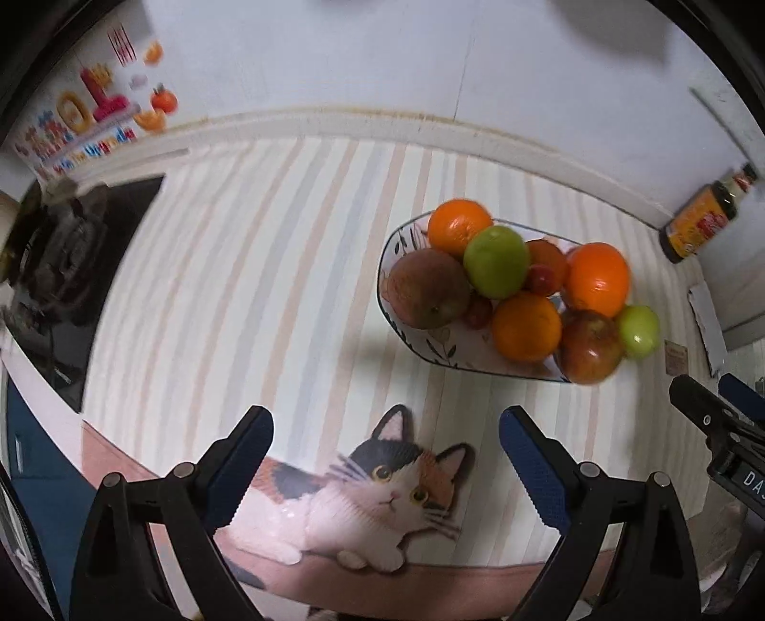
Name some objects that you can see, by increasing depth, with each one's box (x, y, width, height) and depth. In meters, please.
red apple: [555, 310, 69, 75], 0.189 m
green apple: [463, 225, 67, 75], 0.199 m
orange fruit: [561, 242, 69, 76], 0.208 m
orange fruit: [492, 291, 70, 72], 0.211 m
small red fruit: [524, 264, 33, 33], 0.211 m
orange fruit: [526, 239, 43, 53], 0.227 m
orange fruit: [427, 199, 67, 60], 0.233 m
small red fruit: [462, 291, 31, 39], 0.238 m
white oval plate: [377, 212, 202, 170], 0.250 m

